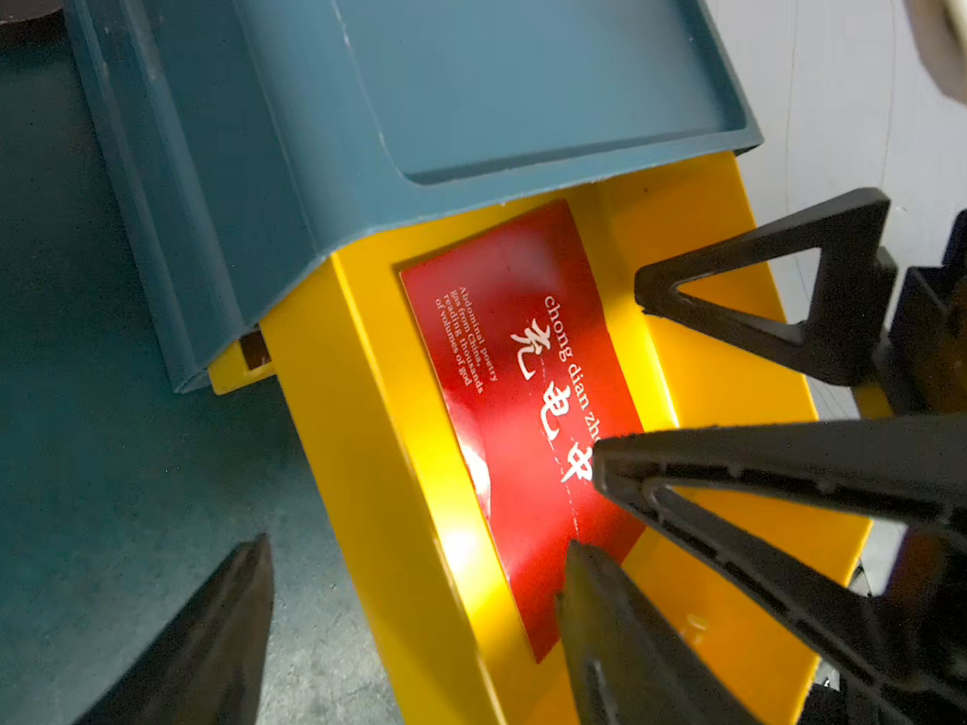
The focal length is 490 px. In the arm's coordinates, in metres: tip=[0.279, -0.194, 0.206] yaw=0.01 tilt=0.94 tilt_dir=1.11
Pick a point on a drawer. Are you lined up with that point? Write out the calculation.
Drawer: at (342, 478)
Going straight down, the gripper lands at: (394, 565)
Gap right in the picture ≈ -0.007 m
Gap up in the picture ≈ 0.016 m
Picture right, in the arm's axes = (cos(yaw), sin(yaw)) = (cos(0.01), sin(0.01)) = (1.000, 0.010)
Picture up, in the arm's axes = (-sin(yaw), cos(yaw)) = (-0.010, 1.000)
Move = gap right × picture right + gap up × picture up = -0.007 × (1.000, 0.010) + 0.016 × (-0.010, 1.000) = (-0.007, 0.016) m
Target = tip + move = (0.279, -0.194) + (-0.007, 0.016) = (0.272, -0.178) m
Length of the move = √((-0.007)² + 0.016²) = 0.017 m
Lined up (within 0.02 m)? 0.017 < 0.02, so yes
